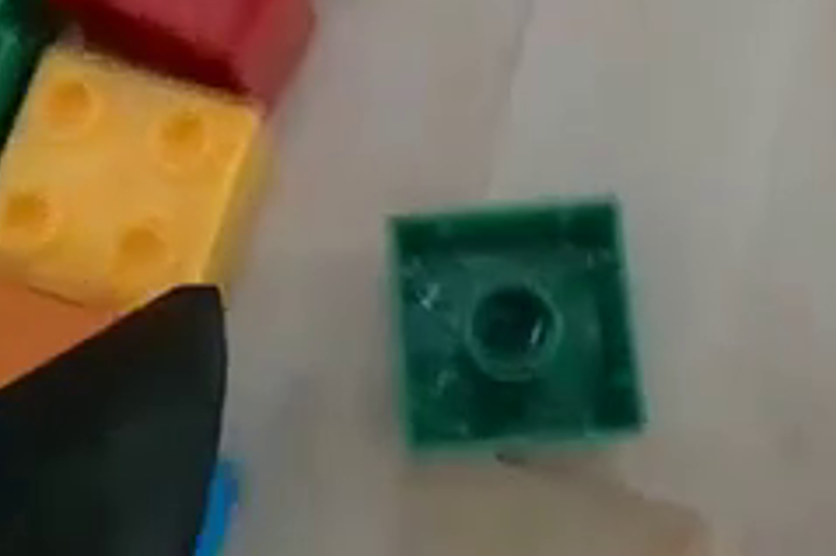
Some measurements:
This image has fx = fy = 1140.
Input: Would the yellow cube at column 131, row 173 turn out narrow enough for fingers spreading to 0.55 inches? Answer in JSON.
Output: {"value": false}
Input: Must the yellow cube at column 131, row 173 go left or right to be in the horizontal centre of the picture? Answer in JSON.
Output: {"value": "right"}
